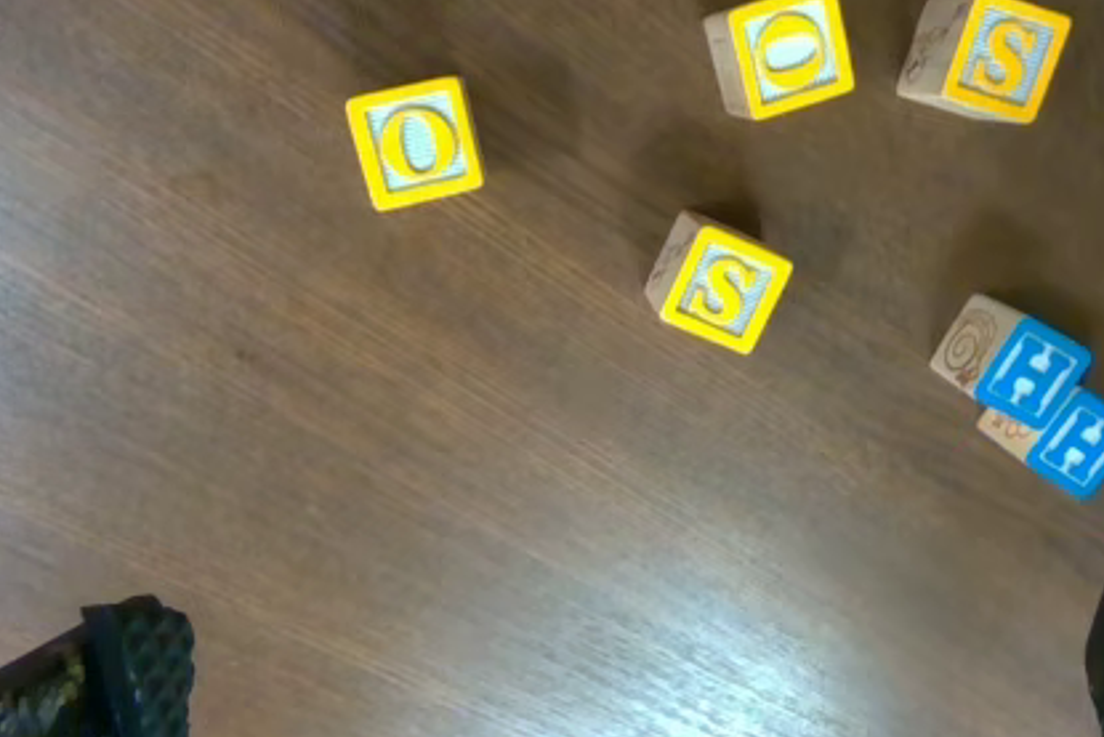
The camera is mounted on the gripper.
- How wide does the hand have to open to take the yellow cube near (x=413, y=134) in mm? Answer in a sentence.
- I'd estimate 30 mm.
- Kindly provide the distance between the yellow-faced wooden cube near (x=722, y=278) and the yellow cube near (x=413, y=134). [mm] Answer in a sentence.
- It comes to 94 mm.
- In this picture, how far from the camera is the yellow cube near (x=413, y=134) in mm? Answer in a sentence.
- It's 229 mm away.
